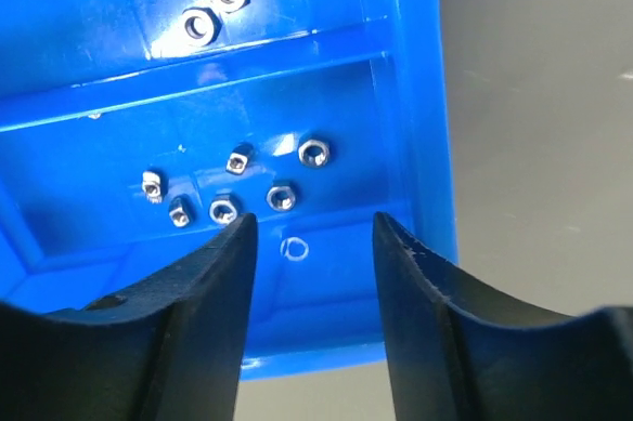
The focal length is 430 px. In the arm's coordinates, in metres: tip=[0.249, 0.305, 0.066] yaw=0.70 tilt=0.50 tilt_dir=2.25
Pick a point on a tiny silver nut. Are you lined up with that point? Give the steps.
Tiny silver nut: pixel (280, 196)
Where the gripper would land: (314, 174)
Gap right in the image ~ -0.015 m
Gap up in the image ~ -0.012 m
Image right, in the arm's axes = (cos(yaw), sin(yaw)) = (cos(0.70), sin(0.70)) = (0.765, 0.644)
Image up, in the arm's axes = (-sin(yaw), cos(yaw)) = (-0.644, 0.765)
Move = gap right * image right + gap up * image up = -0.015 * (0.765, 0.644) + (-0.012) * (-0.644, 0.765) = (-0.004, -0.019) m
New position = tip + move = (0.249, 0.305) + (-0.004, -0.019) = (0.245, 0.286) m
Distance to move = sqrt((-0.004)**2 + (-0.019)**2) = 0.019 m
Lined up (within 0.02 m)? 0.019 < 0.02, so yes
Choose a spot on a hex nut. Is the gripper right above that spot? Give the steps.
Hex nut: pixel (201, 23)
Where the gripper would land: (314, 174)
Gap right in the image ~ -0.044 m
Gap up in the image ~ 0.064 m
Image right, in the arm's axes = (cos(yaw), sin(yaw)) = (cos(0.70), sin(0.70)) = (0.765, 0.644)
Image up, in the arm's axes = (-sin(yaw), cos(yaw)) = (-0.644, 0.765)
Move = gap right * image right + gap up * image up = -0.044 * (0.765, 0.644) + 0.064 * (-0.644, 0.765) = (-0.075, 0.021) m
New position = tip + move = (0.249, 0.305) + (-0.075, 0.021) = (0.174, 0.326) m
Distance to move = sqrt((-0.075)**2 + 0.021**2) = 0.078 m
Lined up (within 0.02 m)? 0.078 >= 0.02, so no
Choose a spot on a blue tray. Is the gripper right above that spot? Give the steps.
Blue tray: pixel (328, 55)
Where the gripper would land: (314, 174)
Gap right in the image ~ 0.005 m
Gap up in the image ~ 0.055 m
Image right, in the arm's axes = (cos(yaw), sin(yaw)) = (cos(0.70), sin(0.70)) = (0.765, 0.644)
Image up, in the arm's axes = (-sin(yaw), cos(yaw)) = (-0.644, 0.765)
Move = gap right * image right + gap up * image up = 0.005 * (0.765, 0.644) + 0.055 * (-0.644, 0.765) = (-0.032, 0.045) m
New position = tip + move = (0.249, 0.305) + (-0.032, 0.045) = (0.217, 0.350) m
Distance to move = sqrt((-0.032)**2 + 0.045**2) = 0.055 m
Lined up (within 0.02 m)? 0.055 >= 0.02, so no
